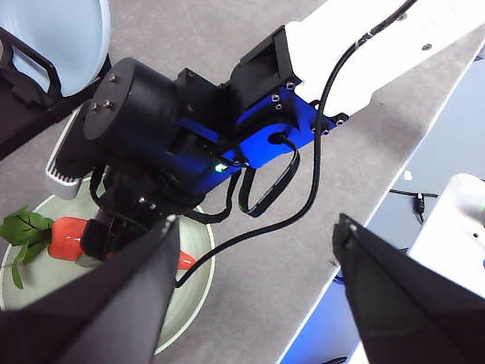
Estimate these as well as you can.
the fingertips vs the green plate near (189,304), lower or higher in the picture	higher
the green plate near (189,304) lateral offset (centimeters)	left by 7
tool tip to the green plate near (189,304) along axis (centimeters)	21
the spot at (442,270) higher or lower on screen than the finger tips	lower
